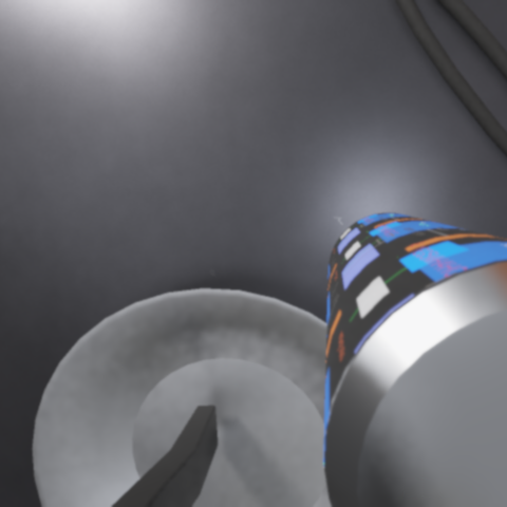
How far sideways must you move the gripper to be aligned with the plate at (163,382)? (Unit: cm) 7.5 centimeters to the left
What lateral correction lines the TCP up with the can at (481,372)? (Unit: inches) 0.7 inches to the right
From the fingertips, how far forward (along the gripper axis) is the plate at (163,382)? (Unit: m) 0.011 meters
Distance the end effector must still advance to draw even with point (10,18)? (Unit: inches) 0.9 inches
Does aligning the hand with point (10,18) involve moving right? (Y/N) N
